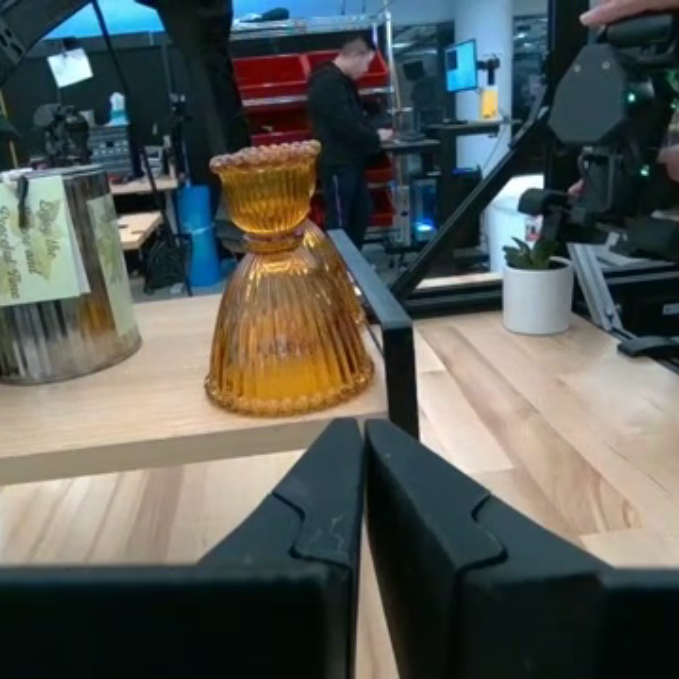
Question: Toward which side of the frame must the small potted plant @ column 538, row 274 be moved to get to the amber holder @ column 291, row 364? Say left or right. Answer in JSON.
Answer: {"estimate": "left"}

Question: Is the width of the small potted plant @ column 538, row 274 shorter than 3.7 centimeters? Answer in JSON.
Answer: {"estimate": false}

Question: The small potted plant @ column 538, row 274 is the target. Does the amber holder @ column 291, row 364 need to go farther from the camera or closer to it to reach it? Answer with one word. Answer in JSON.
Answer: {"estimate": "farther"}

